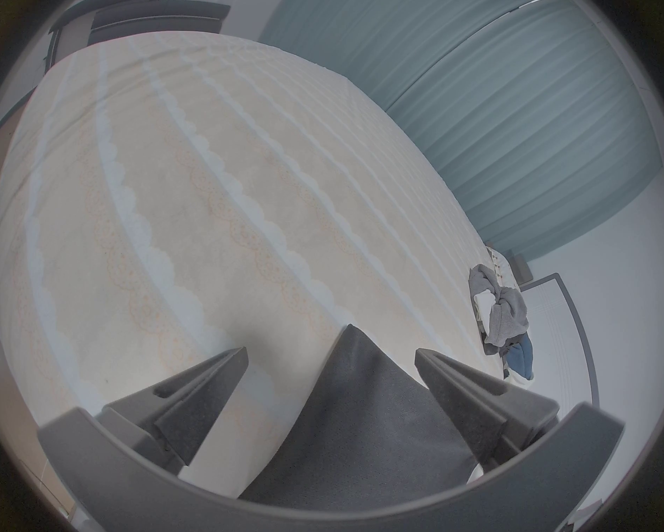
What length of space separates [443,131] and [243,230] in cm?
153.8

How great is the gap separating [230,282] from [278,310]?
1.38 inches

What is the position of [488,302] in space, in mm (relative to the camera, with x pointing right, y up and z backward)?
(367, -85, -343)

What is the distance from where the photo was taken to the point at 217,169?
12.4cm

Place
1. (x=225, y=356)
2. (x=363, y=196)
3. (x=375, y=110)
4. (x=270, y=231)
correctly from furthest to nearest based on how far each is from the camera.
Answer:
(x=375, y=110) > (x=363, y=196) > (x=270, y=231) > (x=225, y=356)

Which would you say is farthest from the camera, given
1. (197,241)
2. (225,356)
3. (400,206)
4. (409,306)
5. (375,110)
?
(375,110)

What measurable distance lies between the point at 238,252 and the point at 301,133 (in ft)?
0.661

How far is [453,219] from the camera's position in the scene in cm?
58.2

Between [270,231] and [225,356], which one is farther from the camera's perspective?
[270,231]

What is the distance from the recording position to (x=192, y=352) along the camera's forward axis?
75 mm

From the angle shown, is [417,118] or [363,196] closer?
[363,196]

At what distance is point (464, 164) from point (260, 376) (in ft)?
5.270

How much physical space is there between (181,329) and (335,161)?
0.248 meters

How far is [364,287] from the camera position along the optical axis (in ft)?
0.553

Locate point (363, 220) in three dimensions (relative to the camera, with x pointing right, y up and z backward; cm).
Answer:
(3.8, 5.4, -21.2)

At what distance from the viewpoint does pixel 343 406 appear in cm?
9.7

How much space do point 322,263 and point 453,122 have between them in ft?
4.990

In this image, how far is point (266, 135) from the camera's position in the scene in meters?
0.173

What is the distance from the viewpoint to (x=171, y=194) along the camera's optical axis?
95mm

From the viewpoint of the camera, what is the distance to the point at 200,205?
106mm

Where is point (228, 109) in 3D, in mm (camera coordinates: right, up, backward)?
(-122, 185, -155)

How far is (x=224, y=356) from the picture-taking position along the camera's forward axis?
7.4 centimetres

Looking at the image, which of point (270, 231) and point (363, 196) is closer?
point (270, 231)
